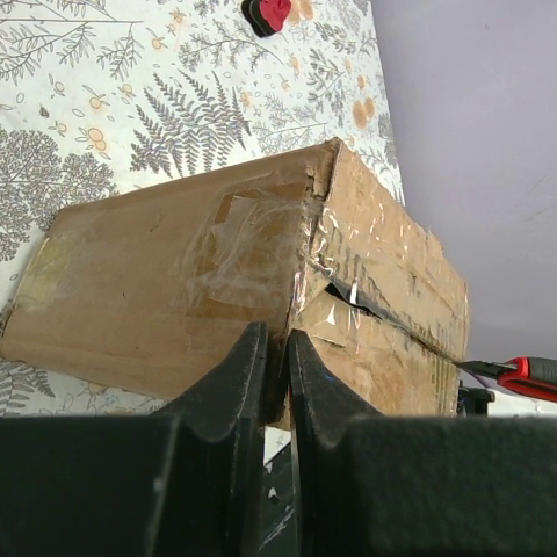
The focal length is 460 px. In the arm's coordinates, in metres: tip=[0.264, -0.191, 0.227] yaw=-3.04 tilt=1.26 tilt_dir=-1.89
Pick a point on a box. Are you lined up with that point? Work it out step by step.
Box: pixel (145, 281)
Spot straight below the gripper: (9, 347)
Gap right in the picture ≈ -0.005 m, ignoring height (the point only appears right of the landing spot because of the viewpoint)
Gap up in the picture ≈ 0.025 m
Picture right, in the arm's axes = (cos(yaw), sin(yaw)) = (cos(-3.04), sin(-3.04)) = (-0.995, -0.101)
Picture up, in the arm's axes = (-sin(yaw), cos(yaw)) = (0.101, -0.995)
Move = gap right × picture right + gap up × picture up = -0.005 × (-0.995, -0.101) + 0.025 × (0.101, -0.995) = (0.008, -0.024) m
New position = tip + move = (0.264, -0.191) + (0.008, -0.024) = (0.272, -0.215) m
Length of the move = √(0.008² + (-0.024)²) = 0.025 m
Lined up (within 0.02 m)? 0.025 ≥ 0.02, so no
